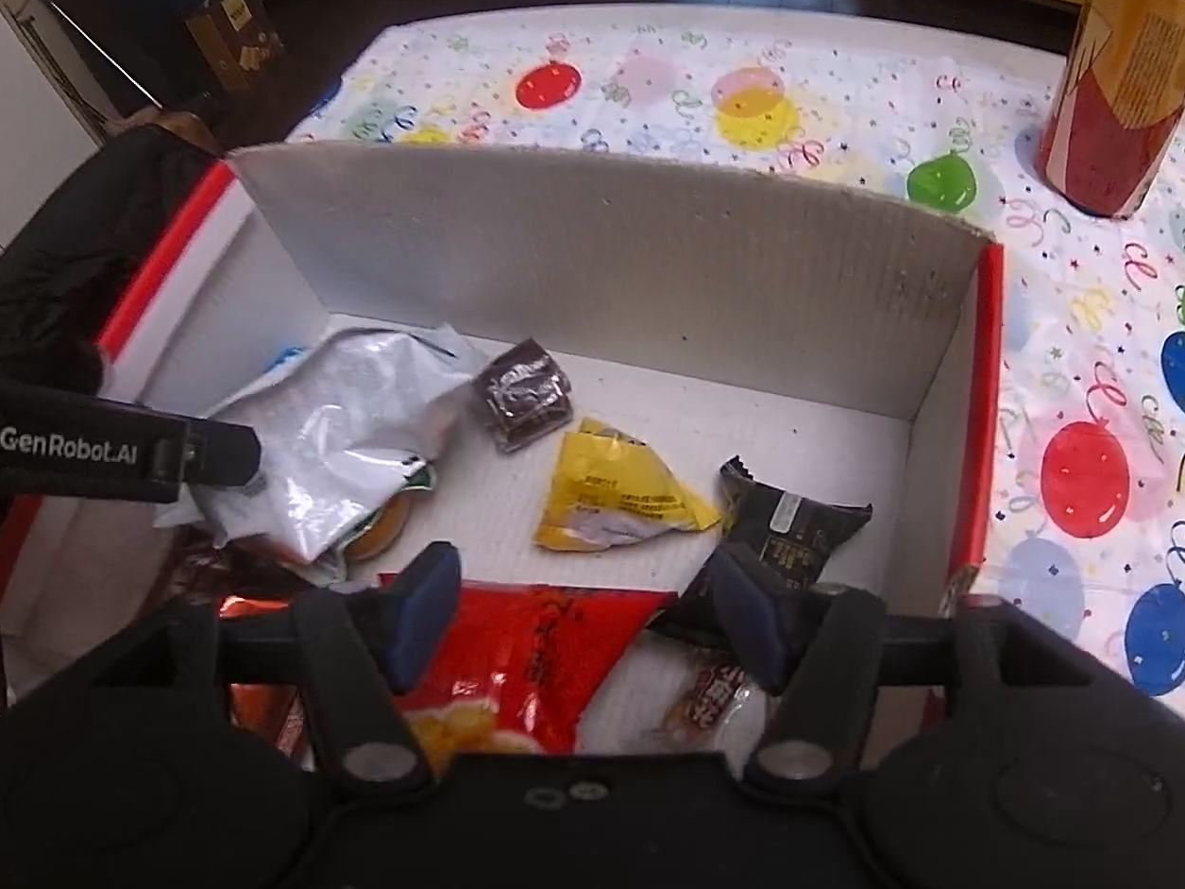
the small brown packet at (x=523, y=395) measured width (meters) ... 0.04
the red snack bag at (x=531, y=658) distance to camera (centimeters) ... 18
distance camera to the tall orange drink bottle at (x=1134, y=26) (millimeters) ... 199
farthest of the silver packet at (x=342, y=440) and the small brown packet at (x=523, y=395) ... small brown packet
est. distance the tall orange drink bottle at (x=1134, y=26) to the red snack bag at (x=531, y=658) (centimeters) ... 33
